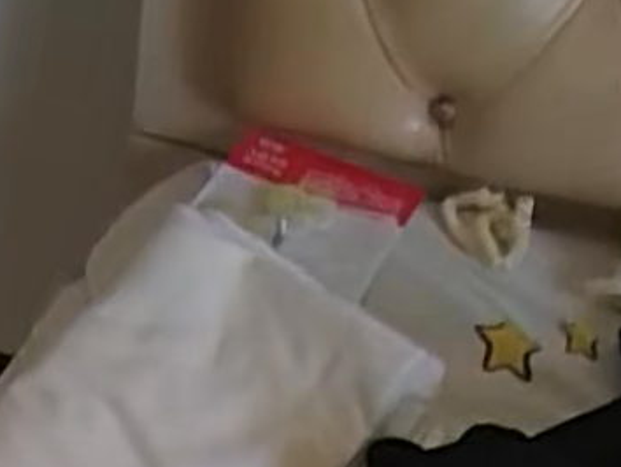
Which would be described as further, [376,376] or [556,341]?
[556,341]

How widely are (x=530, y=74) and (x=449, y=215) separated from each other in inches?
3.83

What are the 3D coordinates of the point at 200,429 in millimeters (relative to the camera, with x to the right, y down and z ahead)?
(-49, 88, 575)

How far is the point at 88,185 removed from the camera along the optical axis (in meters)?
0.961

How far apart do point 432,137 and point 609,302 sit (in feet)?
0.516

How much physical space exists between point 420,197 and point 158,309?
0.272 m

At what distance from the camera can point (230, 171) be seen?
80.4 cm

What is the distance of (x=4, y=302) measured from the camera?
113.7cm

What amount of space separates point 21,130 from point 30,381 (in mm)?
395

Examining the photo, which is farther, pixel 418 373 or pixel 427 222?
pixel 427 222

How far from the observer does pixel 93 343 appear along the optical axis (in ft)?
1.939

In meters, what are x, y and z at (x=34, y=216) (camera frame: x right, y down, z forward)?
(-0.219, -0.014, 1.020)

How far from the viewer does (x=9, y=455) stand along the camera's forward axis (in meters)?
0.543

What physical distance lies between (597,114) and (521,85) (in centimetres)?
5.0

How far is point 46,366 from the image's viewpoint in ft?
1.914

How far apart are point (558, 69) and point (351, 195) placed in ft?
0.473

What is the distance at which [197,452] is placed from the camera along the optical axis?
0.568 meters

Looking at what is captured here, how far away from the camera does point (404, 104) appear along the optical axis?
0.827m

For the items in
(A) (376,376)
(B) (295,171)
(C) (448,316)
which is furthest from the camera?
(B) (295,171)

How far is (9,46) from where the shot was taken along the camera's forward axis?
2.861ft

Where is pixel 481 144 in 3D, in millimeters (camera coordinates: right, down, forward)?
(105, -54, 819)

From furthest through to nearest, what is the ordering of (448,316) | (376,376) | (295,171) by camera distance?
1. (295,171)
2. (448,316)
3. (376,376)

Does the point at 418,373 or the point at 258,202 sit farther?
the point at 258,202
